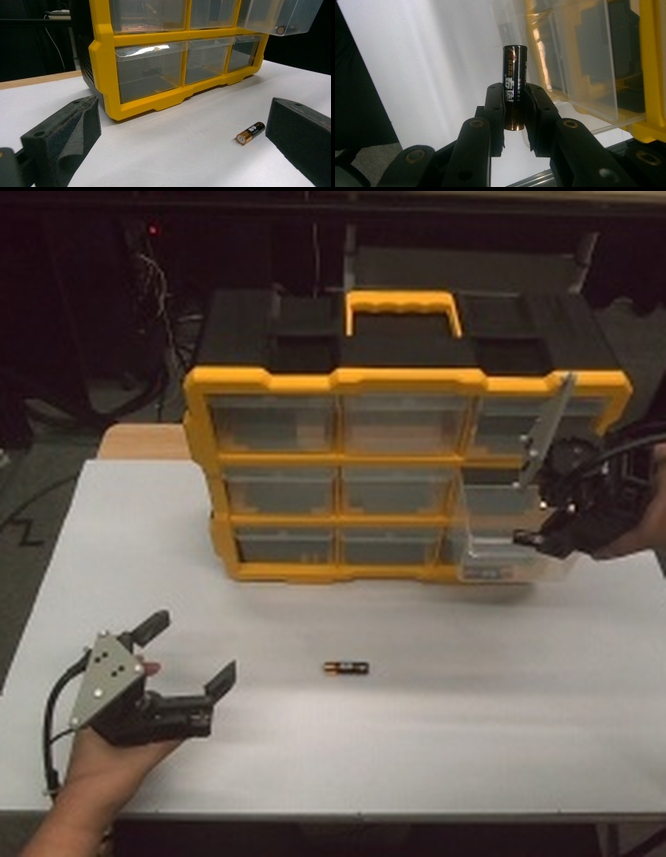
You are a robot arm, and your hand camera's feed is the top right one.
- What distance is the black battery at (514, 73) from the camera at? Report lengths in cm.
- 10.1 centimeters
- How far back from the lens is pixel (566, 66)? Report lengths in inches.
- 8.3 inches
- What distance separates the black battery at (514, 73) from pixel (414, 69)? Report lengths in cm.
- 24.3 centimeters
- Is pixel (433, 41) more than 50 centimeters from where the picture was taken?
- No
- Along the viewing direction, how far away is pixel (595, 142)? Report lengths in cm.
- 6.2 centimeters
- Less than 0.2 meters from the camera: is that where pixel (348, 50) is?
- No
